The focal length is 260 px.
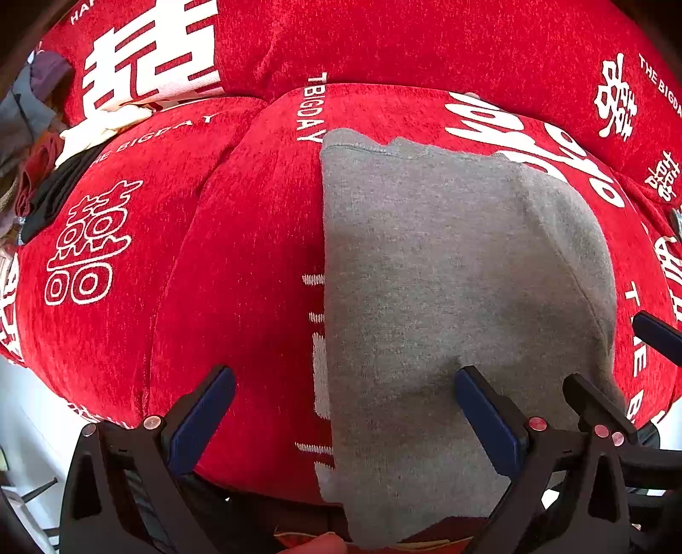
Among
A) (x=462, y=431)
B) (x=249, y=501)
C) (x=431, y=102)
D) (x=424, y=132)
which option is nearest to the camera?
(x=462, y=431)

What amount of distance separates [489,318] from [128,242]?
315 mm

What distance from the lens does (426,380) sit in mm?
112

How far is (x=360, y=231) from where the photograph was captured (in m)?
0.139

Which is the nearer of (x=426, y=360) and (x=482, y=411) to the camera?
(x=482, y=411)

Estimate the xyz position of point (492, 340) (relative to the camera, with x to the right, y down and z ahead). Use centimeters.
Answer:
(7.5, 2.5, 11.6)

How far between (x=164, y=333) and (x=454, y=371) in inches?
8.25

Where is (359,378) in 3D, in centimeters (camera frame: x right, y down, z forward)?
(0.7, 4.0, 11.5)

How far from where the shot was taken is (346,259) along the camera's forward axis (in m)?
0.133

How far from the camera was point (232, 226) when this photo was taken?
0.202 meters

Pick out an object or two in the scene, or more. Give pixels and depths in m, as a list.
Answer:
- grey garment (448, 277): 0.128 m
- red sofa seat cushion (239, 264): 0.185 m

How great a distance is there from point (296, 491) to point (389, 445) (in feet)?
0.319

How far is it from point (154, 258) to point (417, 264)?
235 millimetres

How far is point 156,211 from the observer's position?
0.222 metres

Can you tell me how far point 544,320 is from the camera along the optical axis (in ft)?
0.381

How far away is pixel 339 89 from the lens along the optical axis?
1.025 feet

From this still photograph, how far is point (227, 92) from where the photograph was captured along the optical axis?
335mm

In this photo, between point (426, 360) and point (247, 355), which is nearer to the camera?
point (426, 360)
